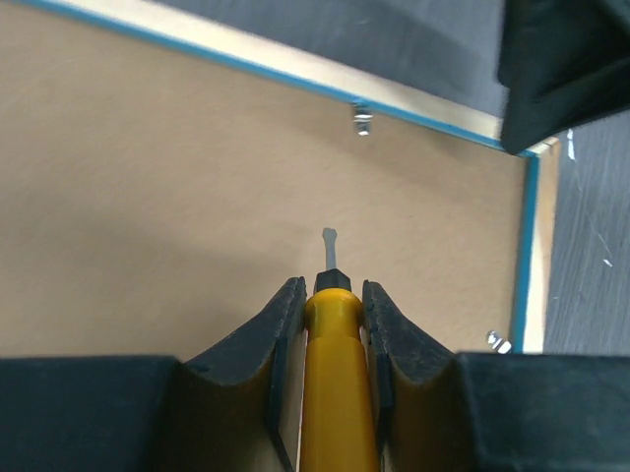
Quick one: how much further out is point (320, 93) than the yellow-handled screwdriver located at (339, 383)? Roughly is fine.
Just about 14 centimetres.
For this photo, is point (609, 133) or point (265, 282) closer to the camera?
Point (265, 282) is in front.
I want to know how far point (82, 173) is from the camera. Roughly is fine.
20 centimetres from the camera.
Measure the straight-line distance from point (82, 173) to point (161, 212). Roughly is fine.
Straight line: 4 centimetres.
